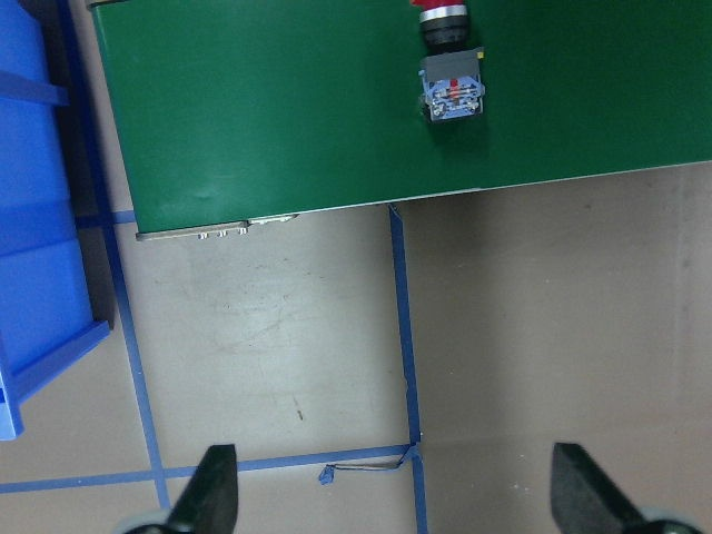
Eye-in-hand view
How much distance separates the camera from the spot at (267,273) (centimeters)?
Looks like 44.1cm.

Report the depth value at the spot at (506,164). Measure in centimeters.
The depth is 35.3cm.

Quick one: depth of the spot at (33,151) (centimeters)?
Roughly 37.3cm.

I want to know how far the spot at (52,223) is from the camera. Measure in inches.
About 15.4in from the camera.

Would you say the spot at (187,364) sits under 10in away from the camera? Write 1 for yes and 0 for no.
0

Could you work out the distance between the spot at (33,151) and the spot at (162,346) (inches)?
Approximately 7.2in.

